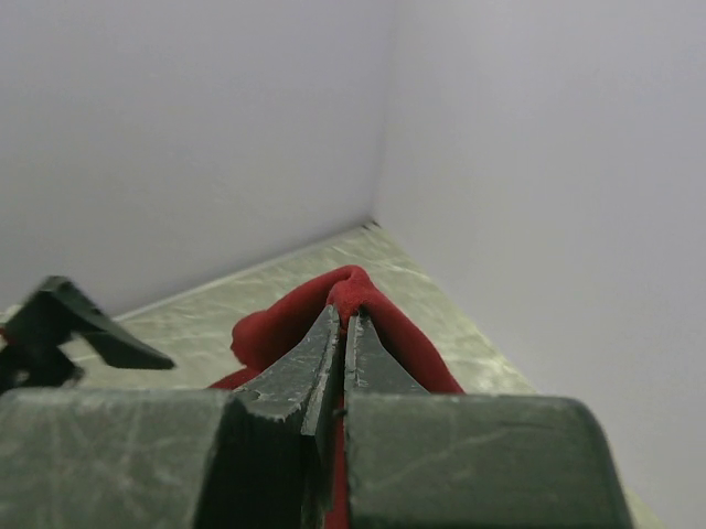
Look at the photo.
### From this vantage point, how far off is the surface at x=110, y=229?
Roughly 725 millimetres from the viewpoint.

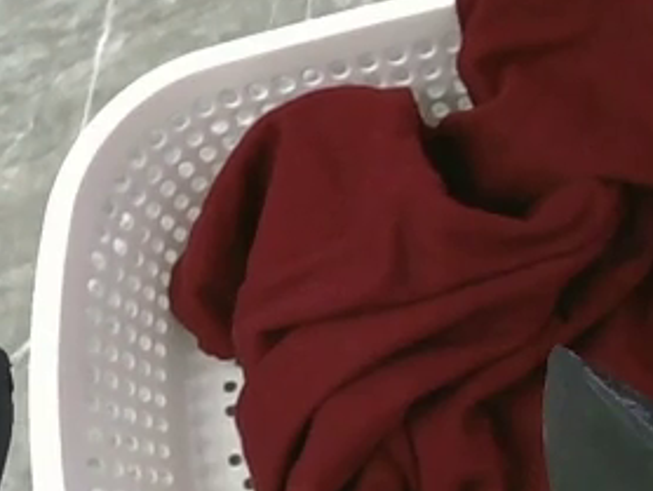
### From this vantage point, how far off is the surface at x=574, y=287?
Roughly 330 millimetres from the viewpoint.

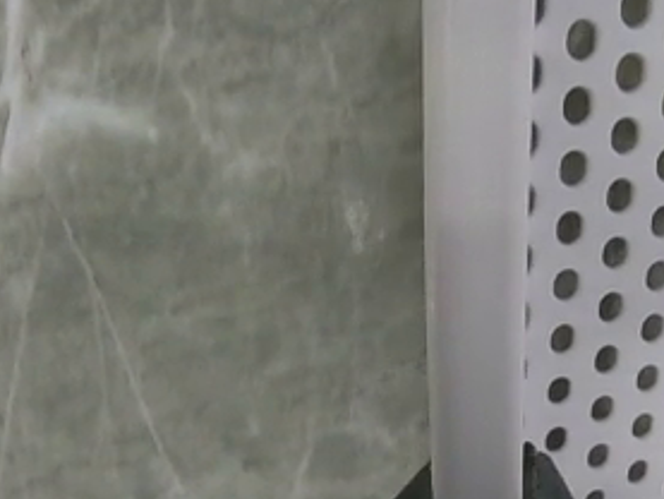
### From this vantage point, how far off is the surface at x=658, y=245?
Roughly 183 millimetres from the viewpoint.

